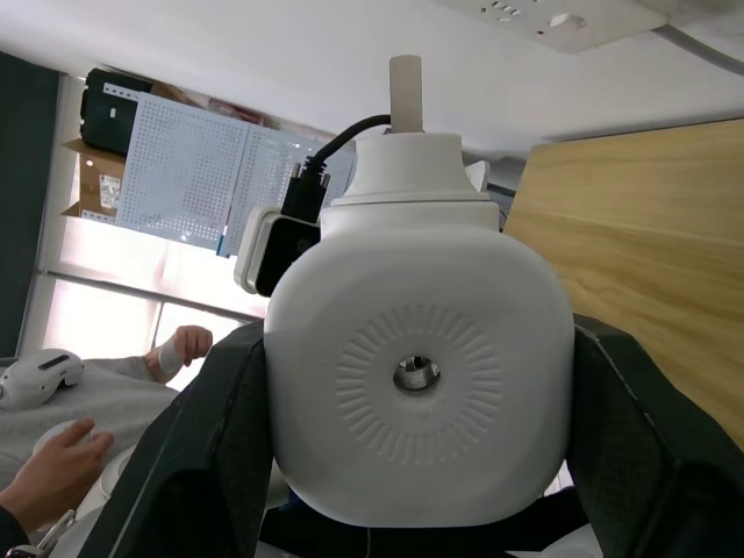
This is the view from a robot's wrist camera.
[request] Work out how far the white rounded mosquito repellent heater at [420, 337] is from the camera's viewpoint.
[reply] Around 8.0 cm
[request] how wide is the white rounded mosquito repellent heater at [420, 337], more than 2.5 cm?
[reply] Yes
